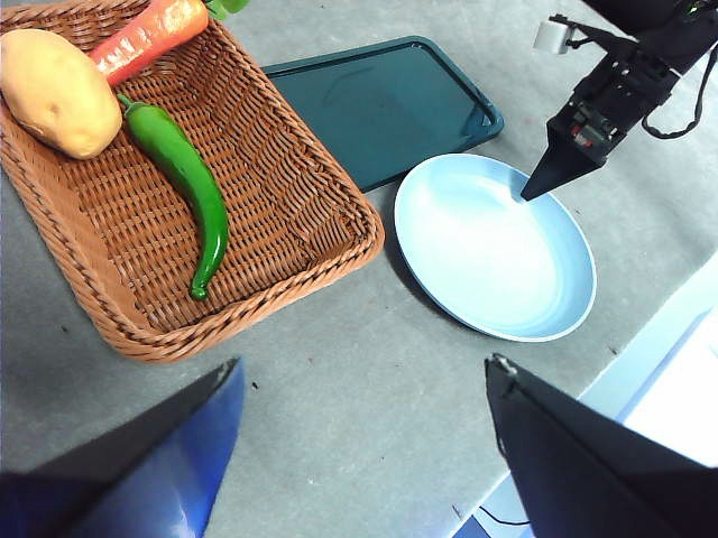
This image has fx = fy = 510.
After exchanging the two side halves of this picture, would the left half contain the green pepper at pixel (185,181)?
no

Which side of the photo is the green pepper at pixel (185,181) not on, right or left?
right

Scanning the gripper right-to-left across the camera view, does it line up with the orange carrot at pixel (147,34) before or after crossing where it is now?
after

